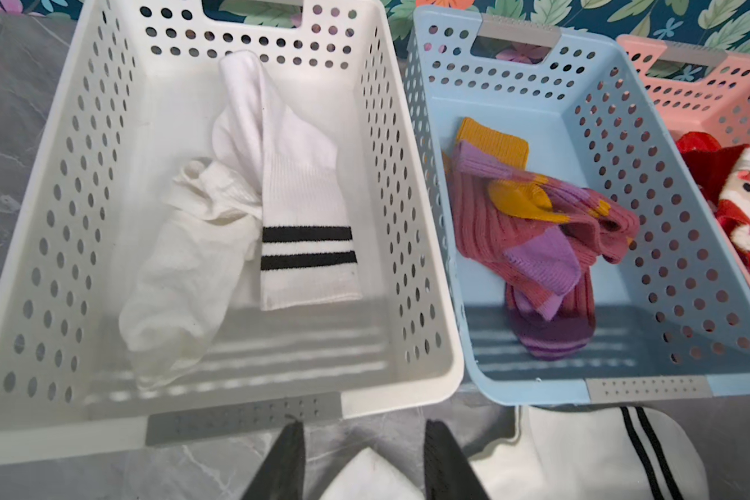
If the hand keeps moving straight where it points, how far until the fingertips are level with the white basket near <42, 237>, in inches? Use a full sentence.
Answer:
Looking down the gripper's axis, the fingertips are behind the white basket near <42, 237> by 4.0in.
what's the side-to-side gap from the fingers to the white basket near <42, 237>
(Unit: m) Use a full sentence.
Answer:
For the fingers to line up with the white basket near <42, 237>, the hand should shift 0.161m to the left.
